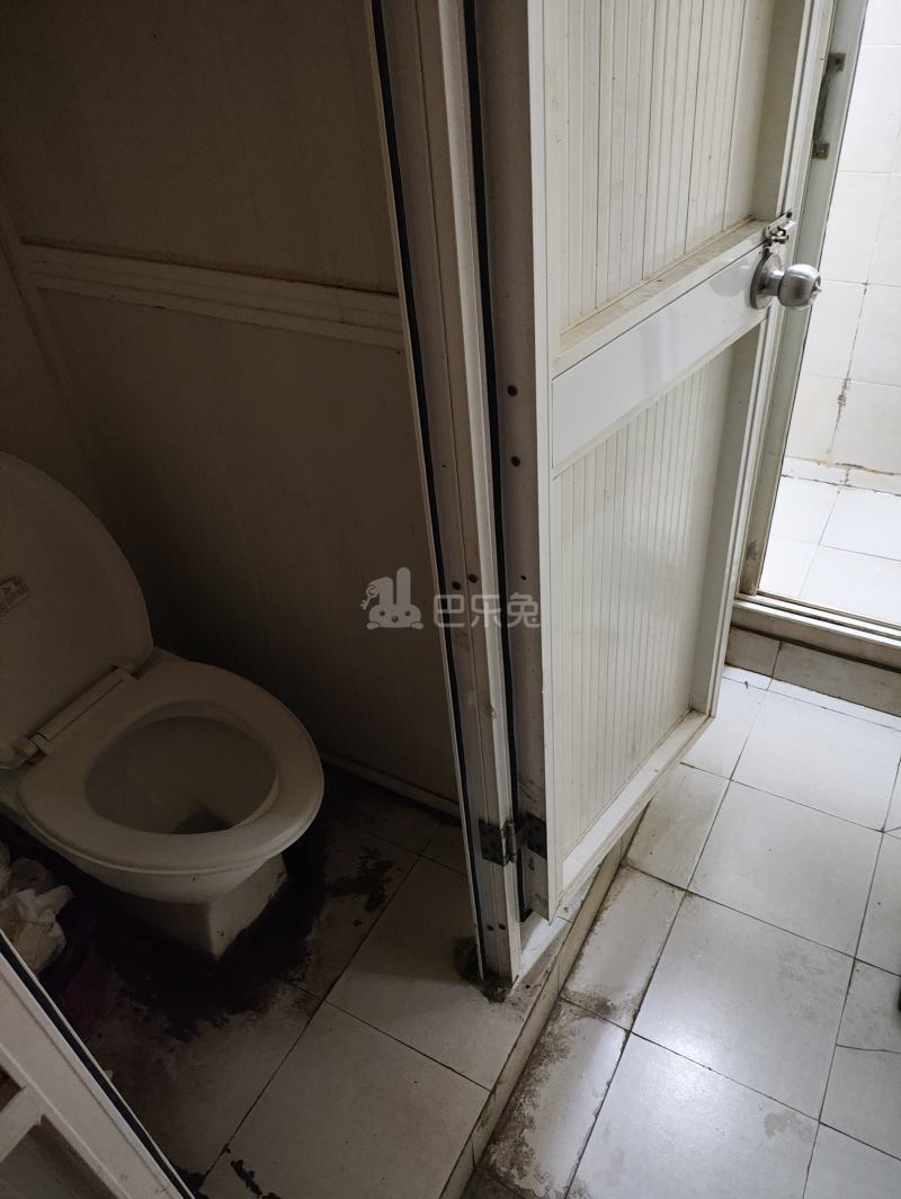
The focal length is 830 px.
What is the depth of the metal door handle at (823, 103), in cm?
137.1
